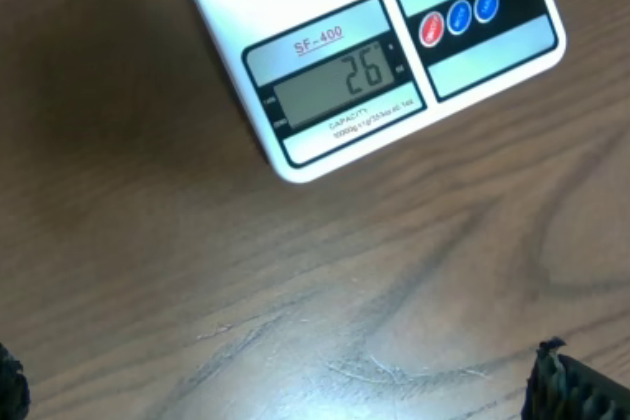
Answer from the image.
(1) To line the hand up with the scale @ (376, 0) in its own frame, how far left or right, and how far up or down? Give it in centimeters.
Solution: right 4.3, up 4.6
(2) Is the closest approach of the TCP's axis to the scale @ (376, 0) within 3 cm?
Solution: no
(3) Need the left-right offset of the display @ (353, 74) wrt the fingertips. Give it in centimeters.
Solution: right 3.2
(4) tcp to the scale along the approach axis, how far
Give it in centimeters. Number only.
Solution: 17.6
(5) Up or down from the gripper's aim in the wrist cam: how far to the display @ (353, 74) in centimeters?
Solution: up 1.7
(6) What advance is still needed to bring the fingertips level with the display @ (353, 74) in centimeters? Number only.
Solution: 16.1
